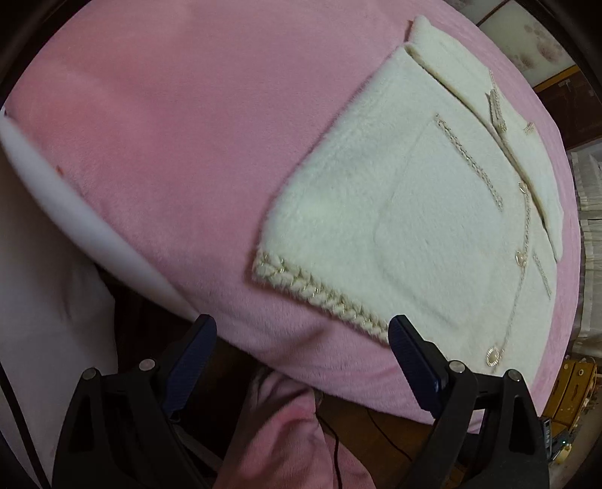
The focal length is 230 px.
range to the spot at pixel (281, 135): 6.8 inches
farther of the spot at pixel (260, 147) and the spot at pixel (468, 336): the spot at pixel (468, 336)
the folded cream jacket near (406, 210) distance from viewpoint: 7.4 inches
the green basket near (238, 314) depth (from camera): no green basket in view
